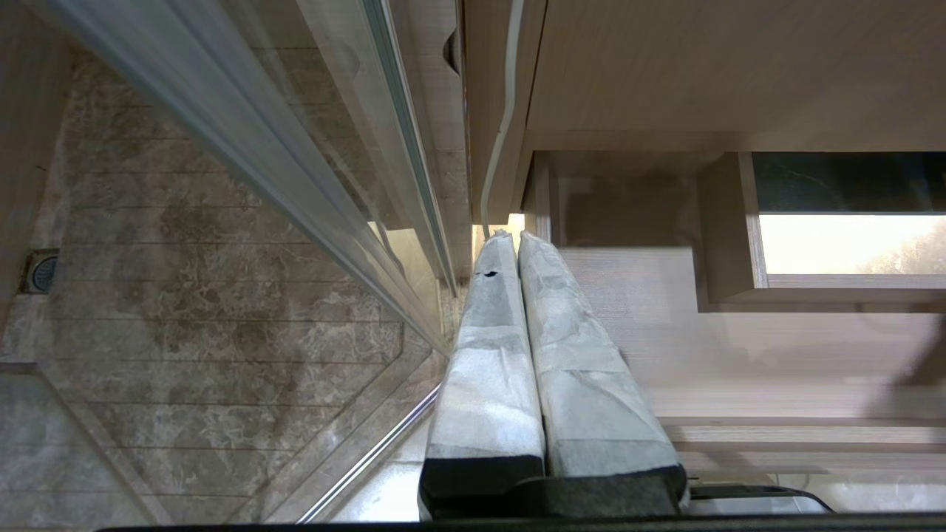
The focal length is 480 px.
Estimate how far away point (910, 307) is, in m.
0.66
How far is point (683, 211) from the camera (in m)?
0.66
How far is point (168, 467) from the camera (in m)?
0.77
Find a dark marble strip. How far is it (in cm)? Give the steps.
Pixel: (86, 300)
Edges: (214, 282), (214, 319)
Size in the image = 319 - 282 = 37 px
Actual size ≈ 6.5 cm
Distance from the camera = focal length · actual size / size in the image = 480 · 6.5 / 37 = 84.3 cm
